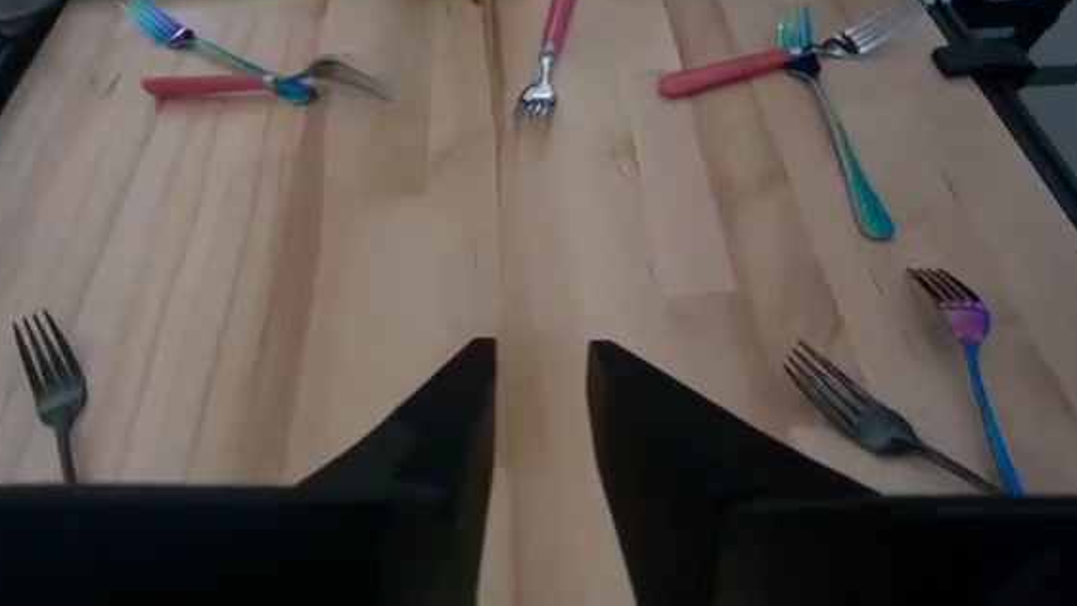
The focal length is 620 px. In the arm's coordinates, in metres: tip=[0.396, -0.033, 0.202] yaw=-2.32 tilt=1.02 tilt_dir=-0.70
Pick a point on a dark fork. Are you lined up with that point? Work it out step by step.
Dark fork: pixel (52, 365)
Spot straight below the gripper: (557, 603)
Offset right in the picture ≈ -0.279 m
Offset up in the picture ≈ 0.120 m
Picture right, in the arm's axes = (cos(yaw), sin(yaw)) = (cos(-2.32), sin(-2.32)) = (-0.681, -0.732)
Picture up, in the arm's axes = (-sin(yaw), cos(yaw)) = (0.732, -0.681)
Move = offset right × picture right + offset up × picture up = -0.279 × (-0.681, -0.732) + 0.120 × (0.732, -0.681) = (0.278, 0.123) m
Goal = tip + move = (0.396, -0.033) + (0.278, 0.123) = (0.674, 0.090) m
Length of the move = √(0.278² + 0.123²) = 0.304 m
Lined up (within 0.02 m)? 0.304 ≥ 0.02, so no
